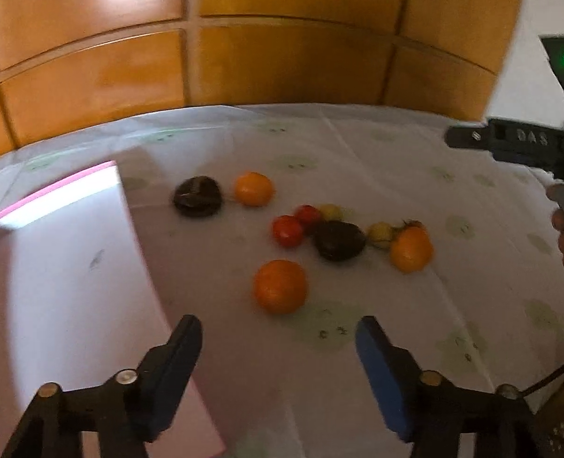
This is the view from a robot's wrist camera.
* **pixel (240, 130) z distance from camera (centimetres):** 39.7
* **closest to lens, pixel (160, 397) or pixel (414, 195):** pixel (160, 397)
* **pixel (331, 283) depth (centimetres):** 23.2
* **d(pixel (414, 195), pixel (240, 130)) (centimetres):** 25.4
* **pixel (446, 385) vs pixel (424, 21) nearer:** pixel (446, 385)
* **pixel (40, 309) depth (centimetres):** 17.1
